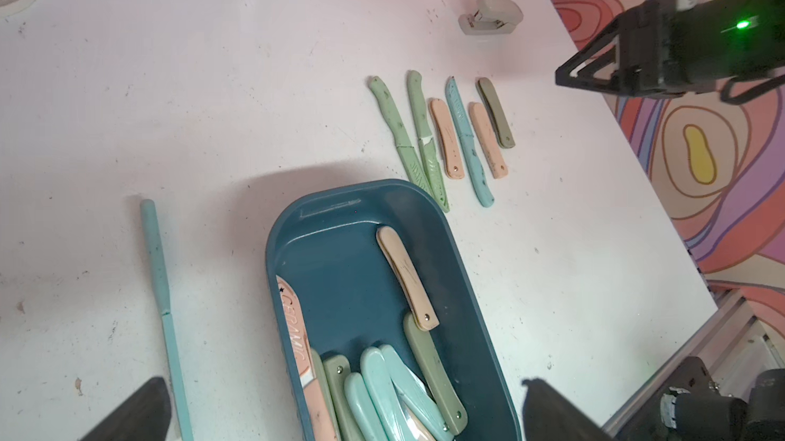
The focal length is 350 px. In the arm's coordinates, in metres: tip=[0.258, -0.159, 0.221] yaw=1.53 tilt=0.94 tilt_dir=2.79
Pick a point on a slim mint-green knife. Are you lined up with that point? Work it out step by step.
Slim mint-green knife: at (408, 155)
Spot straight below the gripper: (237, 375)
Offset right in the image: about 0.161 m
Offset up in the image: about 0.206 m
Image right, in the arm's axes = (cos(yaw), sin(yaw)) = (cos(1.53), sin(1.53)) = (0.041, 0.999)
Image up, in the arm's axes = (-sin(yaw), cos(yaw)) = (-0.999, 0.041)
Move = offset right * image right + offset up * image up = 0.161 * (0.041, 0.999) + 0.206 * (-0.999, 0.041) = (-0.199, 0.169) m
Target = tip + move = (0.258, -0.159) + (-0.199, 0.169) = (0.059, 0.010) m
Distance to move = sqrt((-0.199)^2 + 0.169^2) = 0.261 m
Lined up (within 0.02 m)? 0.261 >= 0.02, so no
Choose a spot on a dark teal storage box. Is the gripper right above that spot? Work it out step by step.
Dark teal storage box: at (324, 252)
Spot straight below the gripper: (237, 375)
Offset right in the image: about 0.065 m
Offset up in the image: about 0.094 m
Image right, in the arm's axes = (cos(yaw), sin(yaw)) = (cos(1.53), sin(1.53)) = (0.041, 0.999)
Image up, in the arm's axes = (-sin(yaw), cos(yaw)) = (-0.999, 0.041)
Move = offset right * image right + offset up * image up = 0.065 * (0.041, 0.999) + 0.094 * (-0.999, 0.041) = (-0.091, 0.069) m
Target = tip + move = (0.258, -0.159) + (-0.091, 0.069) = (0.167, -0.090) m
Distance to move = sqrt((-0.091)^2 + 0.069^2) = 0.114 m
Lined up (within 0.02 m)? 0.114 >= 0.02, so no
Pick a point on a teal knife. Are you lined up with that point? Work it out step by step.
Teal knife: at (461, 122)
Spot straight below the gripper: (237, 375)
Offset right in the image: about 0.241 m
Offset up in the image: about 0.266 m
Image right, in the arm's axes = (cos(yaw), sin(yaw)) = (cos(1.53), sin(1.53)) = (0.041, 0.999)
Image up, in the arm's axes = (-sin(yaw), cos(yaw)) = (-0.999, 0.041)
Move = offset right * image right + offset up * image up = 0.241 * (0.041, 0.999) + 0.266 * (-0.999, 0.041) = (-0.256, 0.252) m
Target = tip + move = (0.258, -0.159) + (-0.256, 0.252) = (0.002, 0.093) m
Distance to move = sqrt((-0.256)^2 + 0.252^2) = 0.359 m
Lined up (within 0.02 m)? 0.359 >= 0.02, so no
